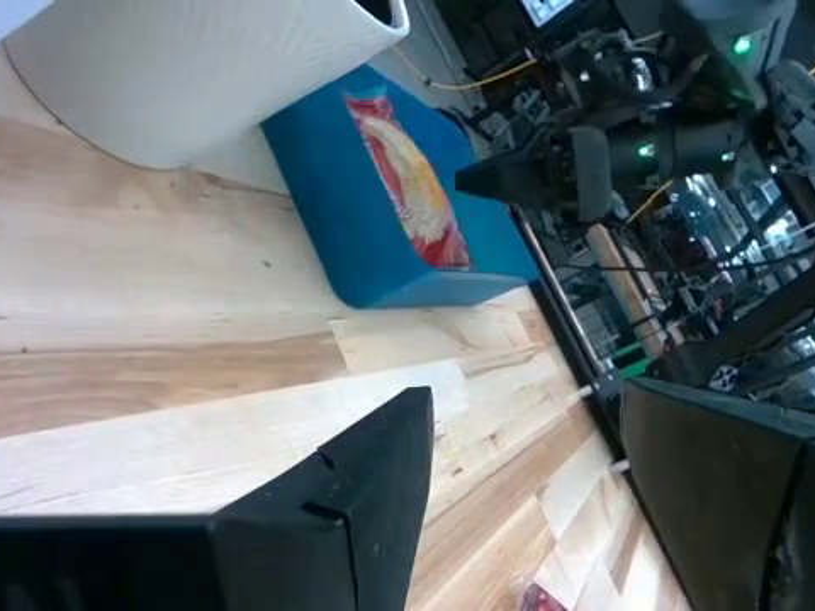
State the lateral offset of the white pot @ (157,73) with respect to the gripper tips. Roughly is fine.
left: 14 centimeters
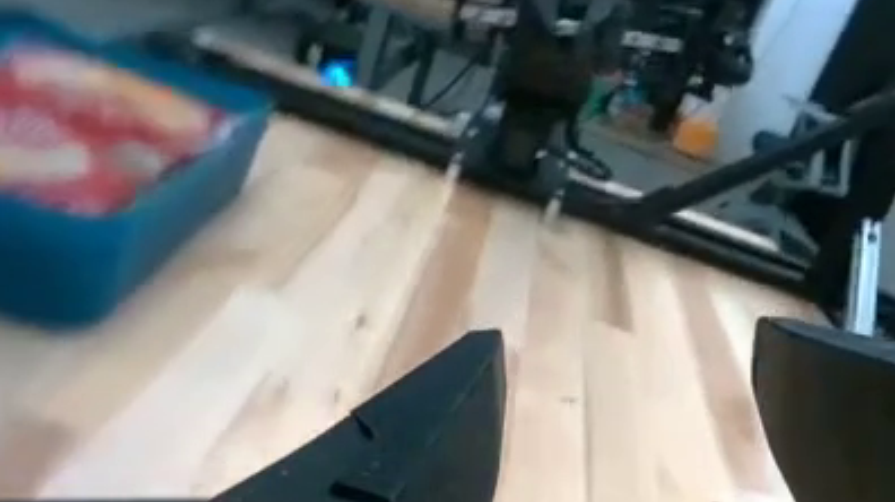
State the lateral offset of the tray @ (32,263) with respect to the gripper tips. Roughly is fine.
left: 24 centimeters
